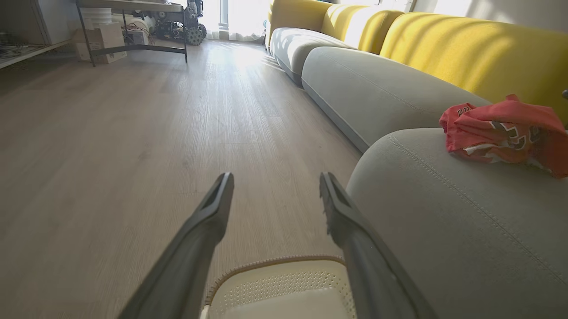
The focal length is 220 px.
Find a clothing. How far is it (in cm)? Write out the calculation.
Pixel: (501, 132)
Opposite edges: (500, 161), (514, 95)
Size in the image = √((514 - 500)² + (161 - 95)²) = 67 px
Physical size ≈ 12.9 cm
Depth = focal length · physical size / size in the image = 220 · 12.9 / 67 = 42.4 cm
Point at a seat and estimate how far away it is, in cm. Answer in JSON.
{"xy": [443, 230], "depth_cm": 39.2}
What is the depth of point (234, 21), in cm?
339.0
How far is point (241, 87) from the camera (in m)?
1.707
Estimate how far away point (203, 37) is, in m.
3.132
